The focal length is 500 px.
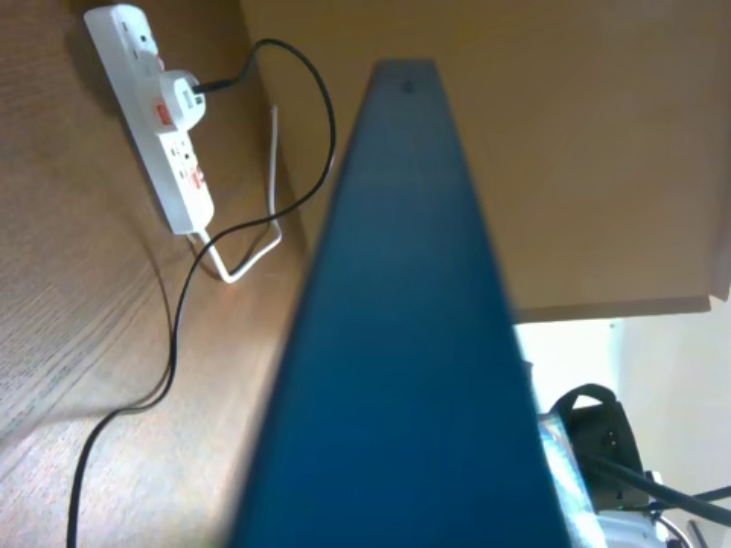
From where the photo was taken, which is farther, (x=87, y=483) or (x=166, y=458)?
(x=166, y=458)

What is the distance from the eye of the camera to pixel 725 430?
3.27 metres

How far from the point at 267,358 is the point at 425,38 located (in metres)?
0.53

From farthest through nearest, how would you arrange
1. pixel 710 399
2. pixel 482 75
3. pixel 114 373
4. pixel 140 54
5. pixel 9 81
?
pixel 710 399 → pixel 482 75 → pixel 140 54 → pixel 114 373 → pixel 9 81

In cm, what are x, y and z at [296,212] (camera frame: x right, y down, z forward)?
(-12.4, -11.2, 91.5)

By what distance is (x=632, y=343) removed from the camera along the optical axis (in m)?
3.05

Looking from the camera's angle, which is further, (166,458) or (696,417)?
(696,417)

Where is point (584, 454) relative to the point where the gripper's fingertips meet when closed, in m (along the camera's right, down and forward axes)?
(0.109, 0.063, 0.160)

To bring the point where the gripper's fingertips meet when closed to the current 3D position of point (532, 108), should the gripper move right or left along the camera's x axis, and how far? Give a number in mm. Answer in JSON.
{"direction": "right", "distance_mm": 262}

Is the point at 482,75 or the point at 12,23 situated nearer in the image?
the point at 12,23

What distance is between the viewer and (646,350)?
3.06 meters

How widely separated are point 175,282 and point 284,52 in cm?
47.6

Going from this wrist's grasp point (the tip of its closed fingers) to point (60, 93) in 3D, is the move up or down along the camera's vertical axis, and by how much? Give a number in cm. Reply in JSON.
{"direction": "up", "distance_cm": 16.9}

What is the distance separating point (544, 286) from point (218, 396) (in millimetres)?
644

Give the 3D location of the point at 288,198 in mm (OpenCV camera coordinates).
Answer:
(-132, -131, 878)

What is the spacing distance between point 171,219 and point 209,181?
0.11m

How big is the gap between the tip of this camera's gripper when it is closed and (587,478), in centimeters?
20.5

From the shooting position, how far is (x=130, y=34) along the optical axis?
0.44 meters

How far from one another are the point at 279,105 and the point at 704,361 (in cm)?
332.6

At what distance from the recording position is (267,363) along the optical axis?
70.1 cm

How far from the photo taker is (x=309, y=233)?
96.0 centimetres

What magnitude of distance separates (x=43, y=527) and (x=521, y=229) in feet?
2.55

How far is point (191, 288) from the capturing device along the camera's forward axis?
21.09 inches

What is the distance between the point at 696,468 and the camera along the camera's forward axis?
3.50m

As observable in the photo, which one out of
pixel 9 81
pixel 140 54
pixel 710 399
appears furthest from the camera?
pixel 710 399

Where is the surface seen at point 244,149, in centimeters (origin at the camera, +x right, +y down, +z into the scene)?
(-16.9, -17.5, 71.7)

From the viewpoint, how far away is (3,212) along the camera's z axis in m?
0.33
